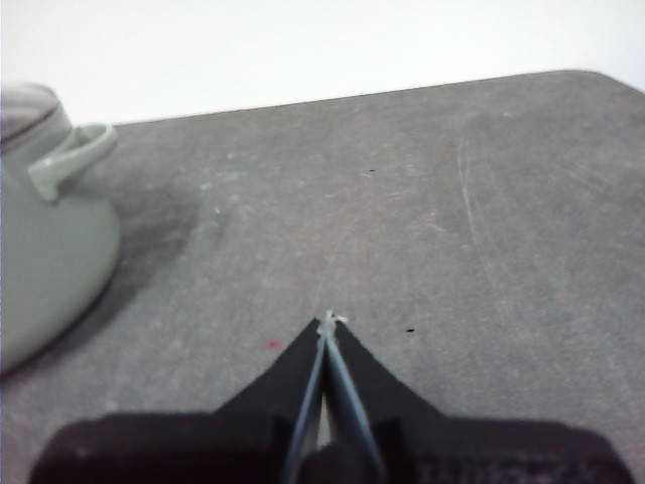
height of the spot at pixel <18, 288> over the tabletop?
6.1 cm

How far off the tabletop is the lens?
21.2 cm

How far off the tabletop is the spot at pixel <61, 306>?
3.4 cm

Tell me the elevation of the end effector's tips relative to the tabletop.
11.9 cm

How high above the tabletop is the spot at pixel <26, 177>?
11.5 cm

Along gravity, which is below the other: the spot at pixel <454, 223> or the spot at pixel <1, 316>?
the spot at pixel <454, 223>

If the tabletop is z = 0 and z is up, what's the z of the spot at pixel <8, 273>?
7.2 cm

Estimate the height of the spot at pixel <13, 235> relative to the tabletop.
9.0 cm

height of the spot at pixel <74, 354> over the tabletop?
0.0 cm

